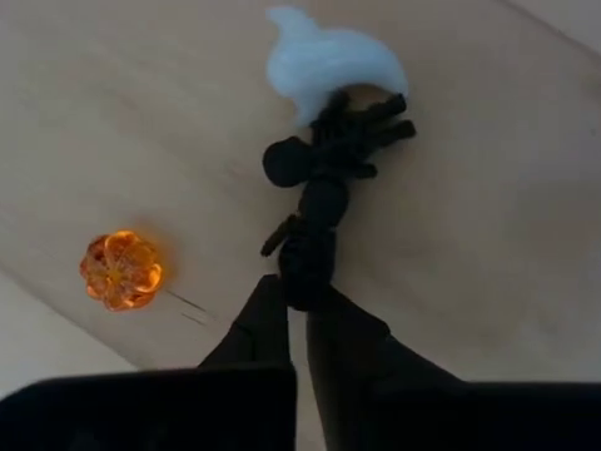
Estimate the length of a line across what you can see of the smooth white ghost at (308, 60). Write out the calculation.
Actual size ~ 2.7 cm
Edge pixels: (267, 73), (378, 41)
Apparent size = sqrt((378 - 267)**2 + (73 - 41)**2) = 116 px
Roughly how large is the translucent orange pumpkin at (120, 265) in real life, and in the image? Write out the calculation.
Actual size ~ 2.2 cm
Edge pixels: (112, 234), (131, 308)
Apparent size = sqrt((131 - 112)**2 + (308 - 234)**2) = 76 px
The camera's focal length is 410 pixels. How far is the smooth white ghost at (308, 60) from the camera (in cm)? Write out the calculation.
Distance from the camera = focal length * actual size / apparent size = 410 * 2.7 / 116 = 9.5 cm
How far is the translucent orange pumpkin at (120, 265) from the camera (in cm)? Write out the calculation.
Distance from the camera = focal length * actual size / apparent size = 410 * 2.2 / 76 = 11.9 cm
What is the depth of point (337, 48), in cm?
9.2
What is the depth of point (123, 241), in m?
0.114
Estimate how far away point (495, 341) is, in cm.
10.4
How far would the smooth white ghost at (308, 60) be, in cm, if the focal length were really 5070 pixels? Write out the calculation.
Distance from the camera = focal length * actual size / apparent size = 5070 * 2.7 / 116 = 118.0 cm
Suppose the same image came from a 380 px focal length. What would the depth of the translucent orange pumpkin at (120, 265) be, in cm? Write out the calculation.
Distance from the camera = focal length * actual size / apparent size = 380 * 2.2 / 76 = 11.0 cm
